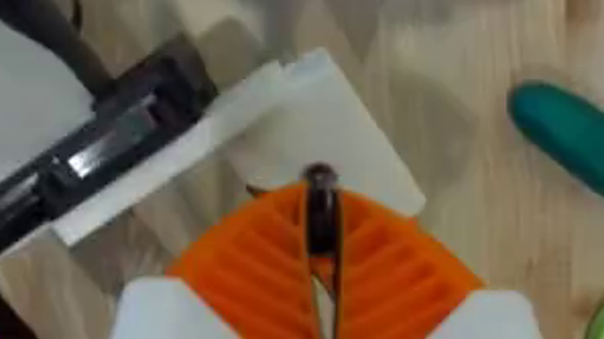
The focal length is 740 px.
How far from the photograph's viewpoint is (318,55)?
20.8 cm

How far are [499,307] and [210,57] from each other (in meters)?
0.26

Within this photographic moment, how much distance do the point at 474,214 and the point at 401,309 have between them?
25.1cm

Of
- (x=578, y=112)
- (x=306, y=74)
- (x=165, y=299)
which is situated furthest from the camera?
(x=578, y=112)

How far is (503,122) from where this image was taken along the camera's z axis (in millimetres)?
389

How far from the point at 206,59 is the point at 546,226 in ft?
0.67

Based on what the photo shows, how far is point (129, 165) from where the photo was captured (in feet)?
0.64

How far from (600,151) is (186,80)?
0.797 ft

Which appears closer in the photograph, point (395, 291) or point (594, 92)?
point (395, 291)

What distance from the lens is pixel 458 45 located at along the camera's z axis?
0.38 m

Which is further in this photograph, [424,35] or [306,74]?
[424,35]

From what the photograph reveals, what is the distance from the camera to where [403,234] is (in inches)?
6.88

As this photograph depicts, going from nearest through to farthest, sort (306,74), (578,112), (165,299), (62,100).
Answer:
(165,299) < (62,100) < (306,74) < (578,112)

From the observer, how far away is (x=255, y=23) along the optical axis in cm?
37.5

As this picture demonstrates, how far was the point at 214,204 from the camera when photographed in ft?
1.31

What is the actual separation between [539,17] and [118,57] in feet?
0.70

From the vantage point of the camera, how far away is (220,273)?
0.17m

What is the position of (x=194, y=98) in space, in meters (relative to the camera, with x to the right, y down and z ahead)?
(-0.028, -0.018, 0.193)

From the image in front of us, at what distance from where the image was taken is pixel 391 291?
0.542 feet

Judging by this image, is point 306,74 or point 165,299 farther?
point 306,74

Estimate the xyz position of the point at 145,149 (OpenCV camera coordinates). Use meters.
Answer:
(-0.040, -0.005, 0.193)

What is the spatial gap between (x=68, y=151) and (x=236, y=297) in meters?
0.06

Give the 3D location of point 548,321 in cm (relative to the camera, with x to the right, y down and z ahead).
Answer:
(14.0, 8.7, 41.9)
